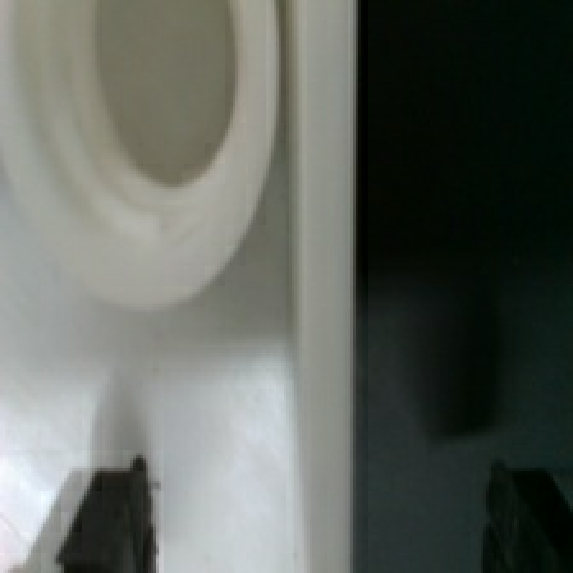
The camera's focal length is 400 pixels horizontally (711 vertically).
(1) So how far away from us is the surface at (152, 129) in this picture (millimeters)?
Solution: 78 millimeters
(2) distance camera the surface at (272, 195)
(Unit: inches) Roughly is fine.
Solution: 3 inches
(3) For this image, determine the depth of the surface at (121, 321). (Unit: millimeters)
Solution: 85 millimeters
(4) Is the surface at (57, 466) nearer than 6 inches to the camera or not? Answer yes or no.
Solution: yes
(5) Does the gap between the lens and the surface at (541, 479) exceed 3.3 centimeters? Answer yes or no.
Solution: yes
